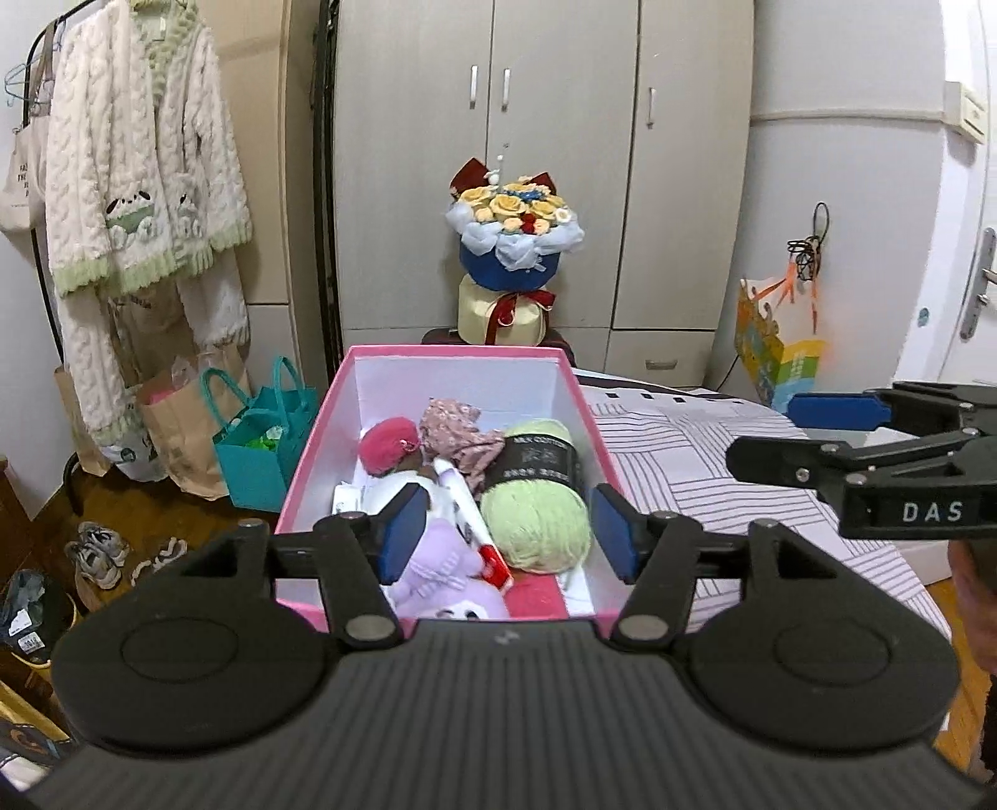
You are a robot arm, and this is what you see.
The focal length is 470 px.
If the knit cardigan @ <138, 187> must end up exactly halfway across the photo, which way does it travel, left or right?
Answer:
Right.
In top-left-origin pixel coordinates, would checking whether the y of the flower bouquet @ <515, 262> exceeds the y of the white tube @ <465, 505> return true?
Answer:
No.
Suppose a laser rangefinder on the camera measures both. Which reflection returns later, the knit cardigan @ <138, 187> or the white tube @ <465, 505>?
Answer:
The knit cardigan.
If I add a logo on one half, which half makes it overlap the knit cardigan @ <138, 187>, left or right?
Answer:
Left.
